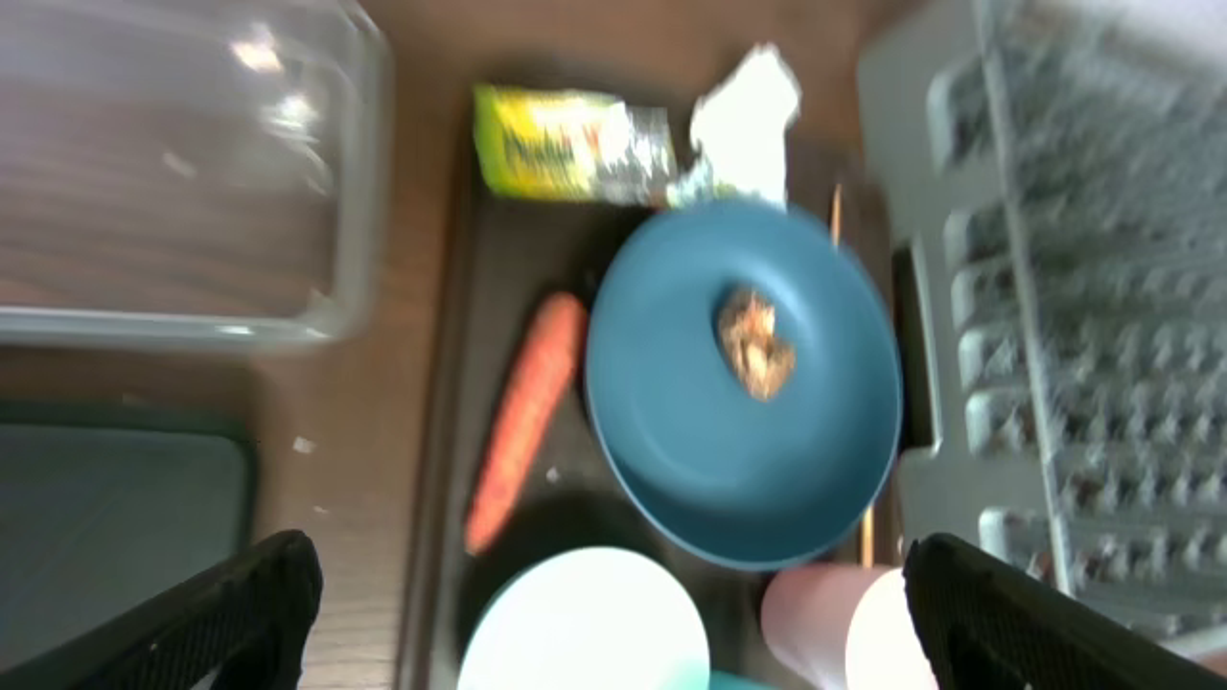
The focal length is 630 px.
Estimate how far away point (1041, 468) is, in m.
0.351
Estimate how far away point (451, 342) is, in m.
0.321
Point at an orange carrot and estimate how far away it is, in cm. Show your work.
Pixel: (551, 351)
Edge pixels: (466, 544), (576, 297)
Span in pixels = sqrt((576 - 466)**2 + (544 - 297)**2) = 270 px
Real span ~ 13.4 cm
Distance = focal length * real span / span in pixels = 630 * 13.4 / 270 = 31.3 cm
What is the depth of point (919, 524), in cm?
41.6
